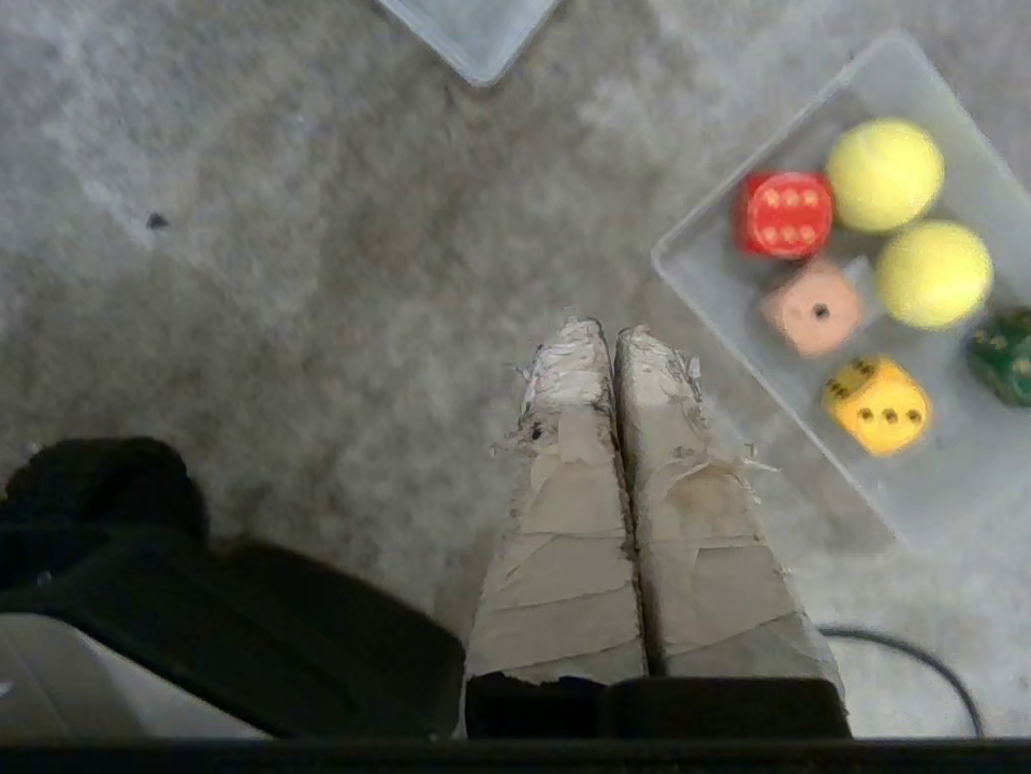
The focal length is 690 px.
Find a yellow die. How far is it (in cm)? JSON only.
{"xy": [877, 405], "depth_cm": 42.6}
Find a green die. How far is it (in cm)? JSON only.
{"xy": [1025, 355], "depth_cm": 41.6}
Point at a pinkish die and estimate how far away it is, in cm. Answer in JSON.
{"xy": [812, 310], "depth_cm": 41.4}
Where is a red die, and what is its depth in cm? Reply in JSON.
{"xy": [784, 212], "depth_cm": 40.1}
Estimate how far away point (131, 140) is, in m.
0.457
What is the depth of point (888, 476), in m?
0.488
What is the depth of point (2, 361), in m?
0.501
